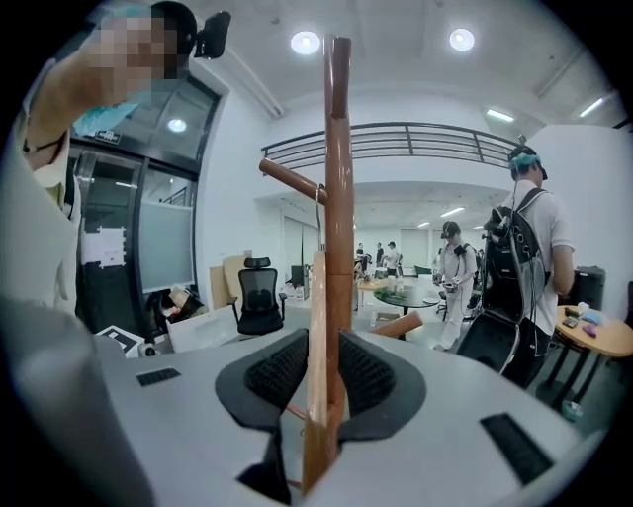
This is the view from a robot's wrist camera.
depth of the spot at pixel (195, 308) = 1693 mm
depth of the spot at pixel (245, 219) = 3052 mm
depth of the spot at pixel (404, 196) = 3018 mm
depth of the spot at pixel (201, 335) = 1573 mm
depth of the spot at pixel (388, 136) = 2452 mm
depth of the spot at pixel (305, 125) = 2987 mm
